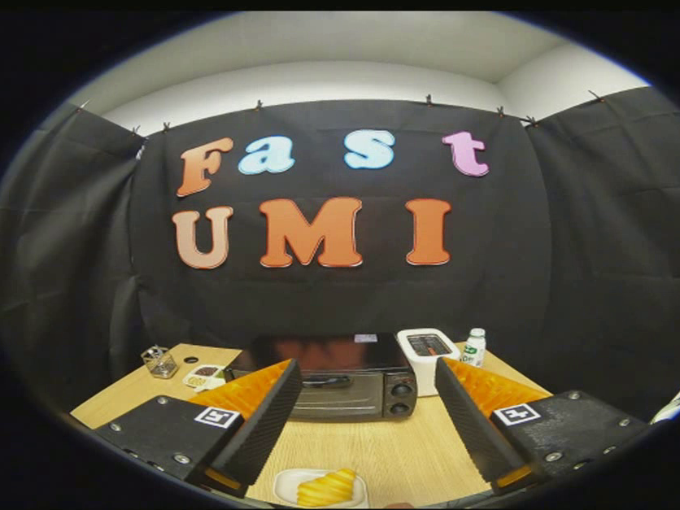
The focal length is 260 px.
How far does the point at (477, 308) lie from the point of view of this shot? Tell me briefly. The depth at the point at (477, 308) is 89 centimetres.
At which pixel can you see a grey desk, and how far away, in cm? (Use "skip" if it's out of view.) skip
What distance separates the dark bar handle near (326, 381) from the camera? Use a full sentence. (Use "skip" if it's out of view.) From the lens, the dark bar handle near (326, 381) is about 47 centimetres away.
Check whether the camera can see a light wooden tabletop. yes
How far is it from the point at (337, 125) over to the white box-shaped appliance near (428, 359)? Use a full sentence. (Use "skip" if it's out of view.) The estimated distance from the white box-shaped appliance near (428, 359) to the point at (337, 125) is 103 centimetres.
